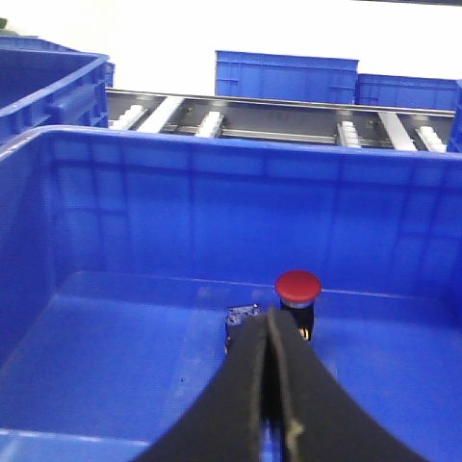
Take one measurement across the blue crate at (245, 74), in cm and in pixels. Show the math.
Actual span ≈ 42.7 cm
Edges: (216, 72), (354, 82)
Span in pixels = √((354 − 216)² + (82 − 72)²) = 138 px
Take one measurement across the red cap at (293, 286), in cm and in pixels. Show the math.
Actual span ≈ 3.9 cm
Edges: (274, 286), (320, 286)
Span in pixels = 320 − 274 = 46 px
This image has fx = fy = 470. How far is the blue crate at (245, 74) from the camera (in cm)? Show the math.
Depth = focal length × actual span ÷ span in pixels = 470 × 42.7 ÷ 138 = 145.4 cm
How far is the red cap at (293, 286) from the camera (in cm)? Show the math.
Depth = focal length × actual span ÷ span in pixels = 470 × 3.9 ÷ 46 = 39.8 cm
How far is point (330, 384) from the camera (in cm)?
8.1
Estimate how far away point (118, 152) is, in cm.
43.7
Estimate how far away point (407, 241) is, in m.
0.464
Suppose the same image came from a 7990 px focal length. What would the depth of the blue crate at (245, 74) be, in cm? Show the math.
Depth = focal length × actual span ÷ span in pixels = 7990 × 42.7 ÷ 138 = 2472.3 cm
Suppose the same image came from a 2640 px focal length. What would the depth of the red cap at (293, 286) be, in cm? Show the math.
Depth = focal length × actual span ÷ span in pixels = 2640 × 3.9 ÷ 46 = 223.8 cm
